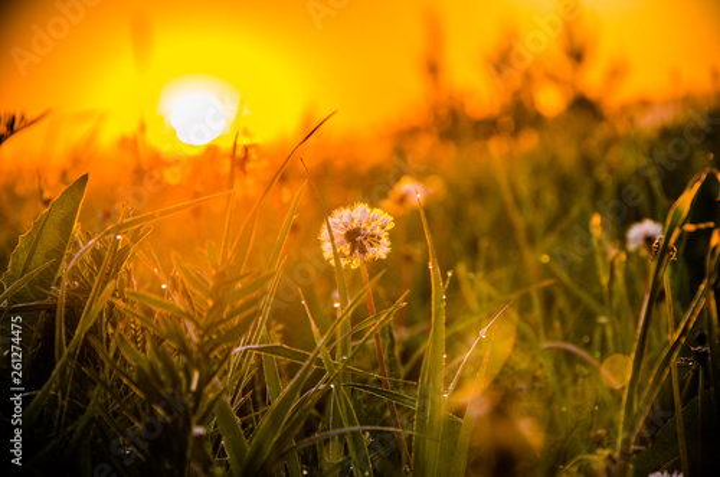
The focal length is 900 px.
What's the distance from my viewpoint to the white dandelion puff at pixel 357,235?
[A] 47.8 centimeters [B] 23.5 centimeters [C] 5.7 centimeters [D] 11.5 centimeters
[A] 47.8 centimeters
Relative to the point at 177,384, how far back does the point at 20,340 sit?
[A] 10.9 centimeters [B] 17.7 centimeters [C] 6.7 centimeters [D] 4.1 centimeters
[C] 6.7 centimeters
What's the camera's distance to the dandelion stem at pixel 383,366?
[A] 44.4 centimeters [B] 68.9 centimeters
[A] 44.4 centimeters
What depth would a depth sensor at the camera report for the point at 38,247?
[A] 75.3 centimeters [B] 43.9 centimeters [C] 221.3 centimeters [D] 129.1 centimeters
[B] 43.9 centimeters
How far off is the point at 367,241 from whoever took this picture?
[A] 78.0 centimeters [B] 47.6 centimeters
[B] 47.6 centimeters
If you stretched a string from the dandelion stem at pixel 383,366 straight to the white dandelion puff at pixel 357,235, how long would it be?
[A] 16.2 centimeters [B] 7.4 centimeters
[B] 7.4 centimeters
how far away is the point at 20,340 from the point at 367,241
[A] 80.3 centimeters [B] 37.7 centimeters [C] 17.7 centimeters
[C] 17.7 centimeters
